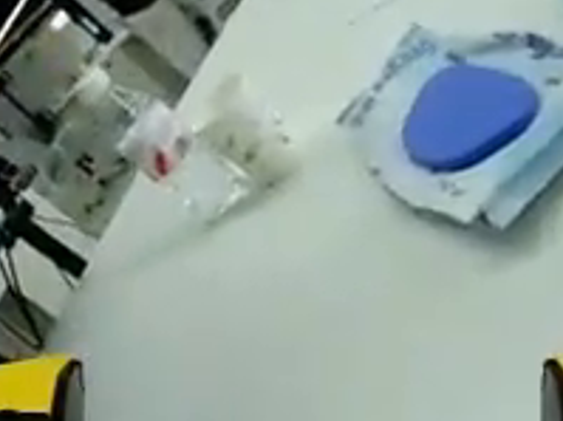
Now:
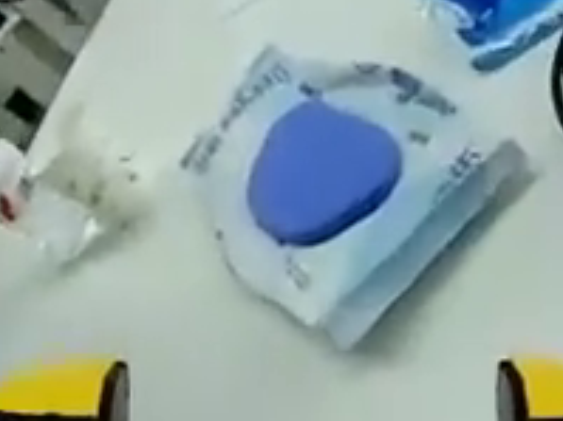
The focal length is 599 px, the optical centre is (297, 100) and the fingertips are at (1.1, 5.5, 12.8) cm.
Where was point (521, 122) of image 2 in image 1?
out of view
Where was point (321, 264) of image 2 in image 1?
[472, 179]
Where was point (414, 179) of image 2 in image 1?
[550, 110]
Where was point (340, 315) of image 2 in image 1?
[494, 204]
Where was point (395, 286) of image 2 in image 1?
[535, 184]
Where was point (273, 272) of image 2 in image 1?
[428, 191]
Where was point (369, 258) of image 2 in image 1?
[513, 167]
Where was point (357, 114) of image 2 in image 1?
[498, 69]
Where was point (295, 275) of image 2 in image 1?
[450, 190]
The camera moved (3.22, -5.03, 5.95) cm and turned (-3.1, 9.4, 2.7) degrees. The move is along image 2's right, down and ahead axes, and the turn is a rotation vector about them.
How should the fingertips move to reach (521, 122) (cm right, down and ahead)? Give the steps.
In image 1: out of view, so can't triangulate
Depth ≈ 23.9 cm
Right of the camera ≈ 9.4 cm
Down from the camera ≈ 1.0 cm
From the fingertips = (right, down, depth) - fingertips = (9.4, 1.0, 23.9) - (1.1, 5.5, 12.8) = (8.3, -4.5, 11.1) cm
Between the fingers? no
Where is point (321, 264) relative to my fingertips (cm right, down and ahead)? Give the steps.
In image 1: (472, 179)
Lens distortion: small
Corrected for the turn = (472, 179) rotated by (3.1, -9.4, -2.7) degrees = (371, 138)
Parallax in y = 138 - 264 = -126 px
Pixels from centre = 138 - 100 = 38 px
Depth = (focal length * move down - pixels from centre * move ahead) / parallax = (599 * (-5.03) - 38 * 5.95) / (-126) = (-3012.97 - 226.1) / (-126) = -3239.07 / (-126) = 25.7 cm
Right of the camera ≈ 1.1 cm
Down from the camera ≈ 7.2 cm
From the fingertips = (right, down, depth) - fingertips = (1.1, 7.2, 25.7) - (1.1, 5.5, 12.8) = (0.0, 1.7, 12.9) cm
Between the fingers? no
